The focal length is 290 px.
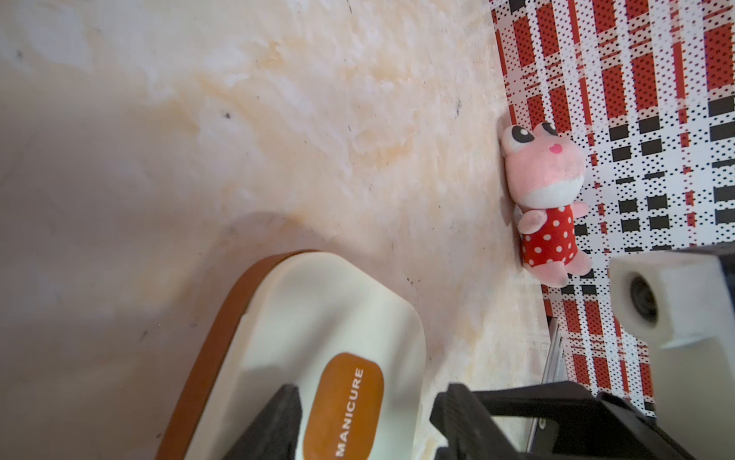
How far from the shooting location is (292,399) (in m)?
0.088

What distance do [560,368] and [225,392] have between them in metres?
0.650

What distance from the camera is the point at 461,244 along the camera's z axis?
270 millimetres

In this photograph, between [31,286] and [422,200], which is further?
[422,200]

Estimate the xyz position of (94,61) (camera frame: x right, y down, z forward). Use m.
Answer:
(-0.082, -0.047, 0.089)

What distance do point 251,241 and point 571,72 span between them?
1.772 ft

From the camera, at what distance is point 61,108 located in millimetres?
83

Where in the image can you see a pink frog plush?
[543,195]

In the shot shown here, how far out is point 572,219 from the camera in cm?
37.8

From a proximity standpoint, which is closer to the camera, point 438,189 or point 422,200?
point 422,200

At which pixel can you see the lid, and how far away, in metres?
(346,320), 0.118 metres

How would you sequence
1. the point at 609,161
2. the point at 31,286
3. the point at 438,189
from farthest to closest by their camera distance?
the point at 609,161 > the point at 438,189 > the point at 31,286

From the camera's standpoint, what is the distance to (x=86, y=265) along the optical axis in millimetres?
83

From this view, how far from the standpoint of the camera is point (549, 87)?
0.468m

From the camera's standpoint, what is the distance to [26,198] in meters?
0.076

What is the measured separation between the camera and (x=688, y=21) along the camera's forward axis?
1.199 feet

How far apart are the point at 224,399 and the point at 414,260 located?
0.148 m

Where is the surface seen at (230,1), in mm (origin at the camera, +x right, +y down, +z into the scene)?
(-57, -89, 123)
